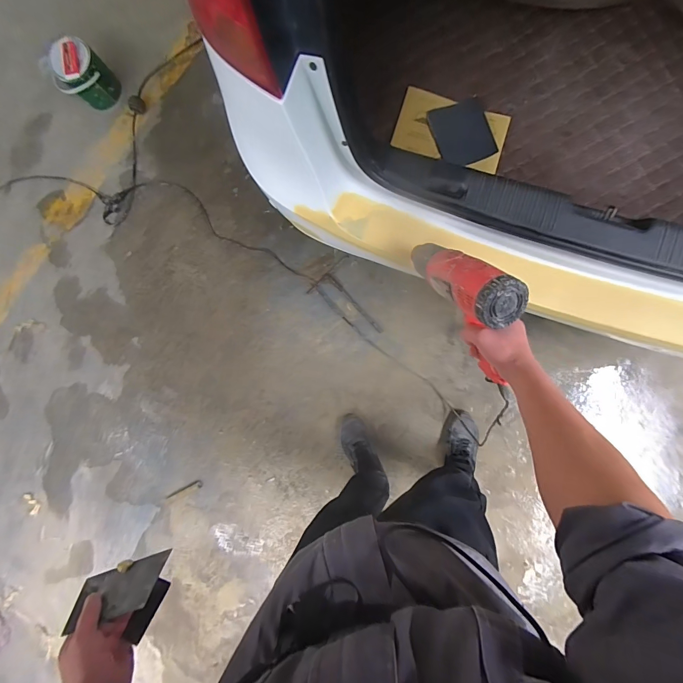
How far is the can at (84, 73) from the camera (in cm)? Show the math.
Opposite edges: (51, 44), (113, 106)
True size ~ 32.2 cm
Size in pixels = sqrt((113 - 51)**2 + (106 - 44)**2) = 88 px
Focal length ~ 360 px
Depth = focal length * true size / size in pixels = 360 * 32.2 / 88 = 131.7 cm
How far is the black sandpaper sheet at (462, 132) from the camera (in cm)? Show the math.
Opposite edges: (451, 104), (471, 164)
True size ~ 13.5 cm
Size in pixels = sqrt((471 - 451)**2 + (164 - 104)**2) = 63 px
Depth = focal length * true size / size in pixels = 360 * 13.5 / 63 = 77.1 cm
